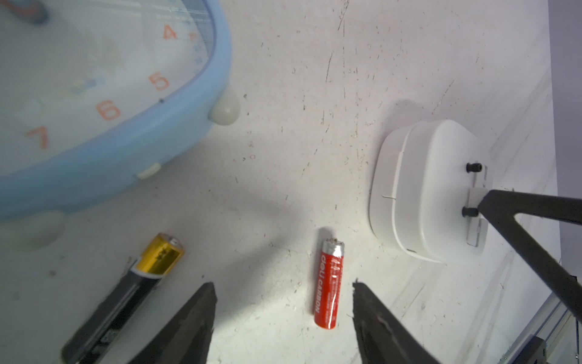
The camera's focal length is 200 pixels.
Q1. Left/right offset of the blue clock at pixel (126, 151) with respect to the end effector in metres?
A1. Left 0.041 meters

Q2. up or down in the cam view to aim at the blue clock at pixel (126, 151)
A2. Up

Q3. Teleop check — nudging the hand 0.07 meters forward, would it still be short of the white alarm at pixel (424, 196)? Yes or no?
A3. No

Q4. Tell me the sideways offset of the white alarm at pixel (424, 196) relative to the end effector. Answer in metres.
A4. Right 0.082 meters

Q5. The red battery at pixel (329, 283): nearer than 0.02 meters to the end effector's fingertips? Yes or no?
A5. No

